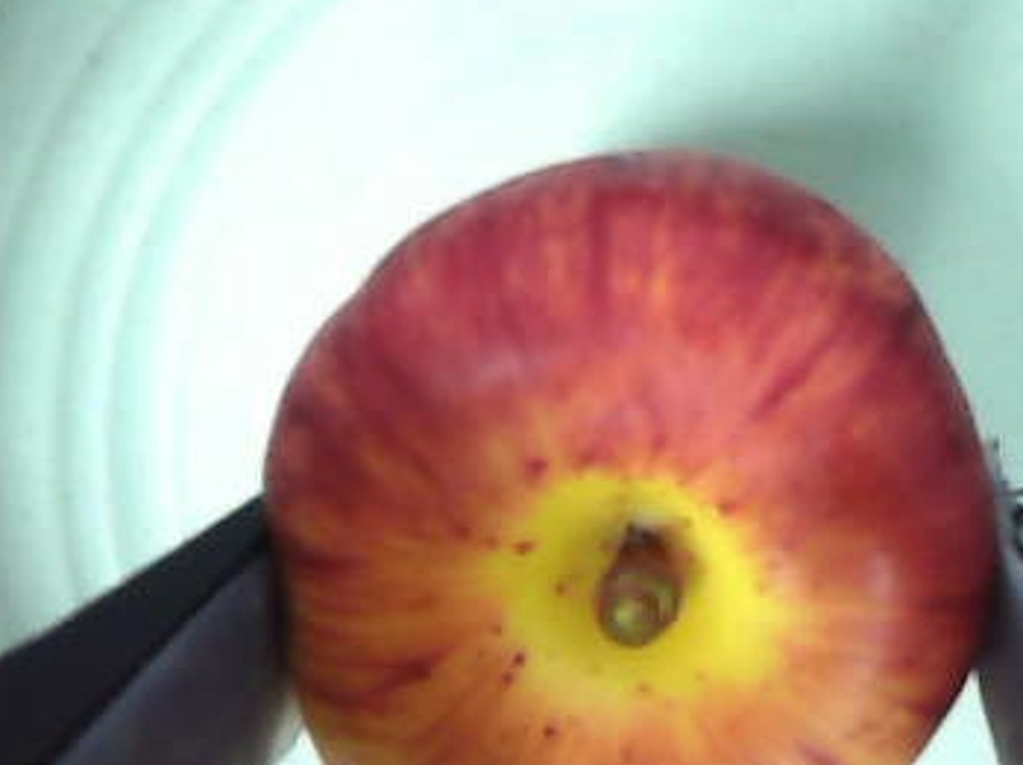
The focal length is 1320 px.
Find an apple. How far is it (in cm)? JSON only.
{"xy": [628, 467], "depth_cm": 10.4}
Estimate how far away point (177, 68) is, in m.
0.17
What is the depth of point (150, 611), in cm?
10.0
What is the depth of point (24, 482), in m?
0.17
